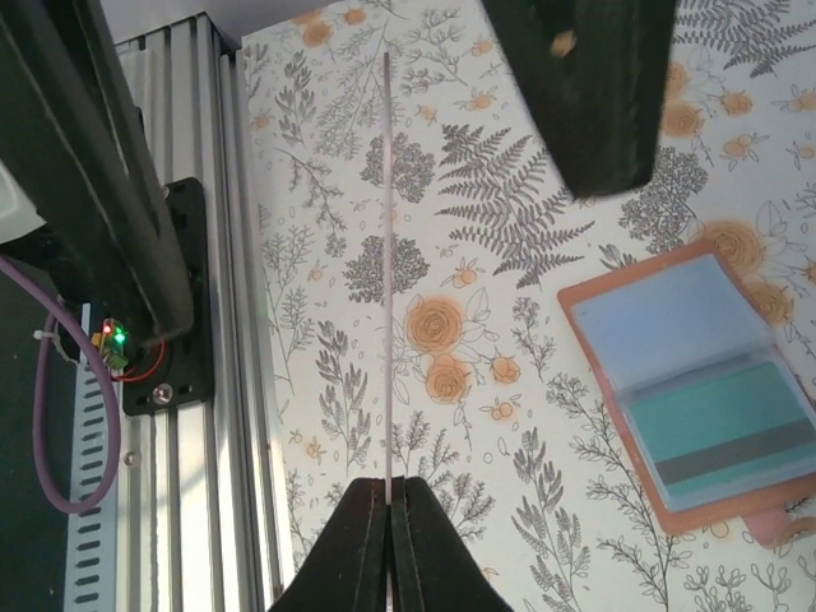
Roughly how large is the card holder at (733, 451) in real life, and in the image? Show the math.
Actual span: about 15.7 cm
Opposite edges: (645, 262), (764, 512)
Apparent span = sqrt((764 - 645)^2 + (512 - 262)^2) = 277 px
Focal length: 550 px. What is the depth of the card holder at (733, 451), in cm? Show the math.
Depth = focal length * actual span / apparent span = 550 * 15.7 / 277 = 31.2 cm
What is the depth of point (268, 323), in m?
0.413
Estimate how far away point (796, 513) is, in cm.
29.0
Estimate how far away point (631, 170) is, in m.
0.075
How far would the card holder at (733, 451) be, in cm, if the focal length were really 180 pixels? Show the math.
Depth = focal length * actual span / apparent span = 180 * 15.7 / 277 = 10.2 cm
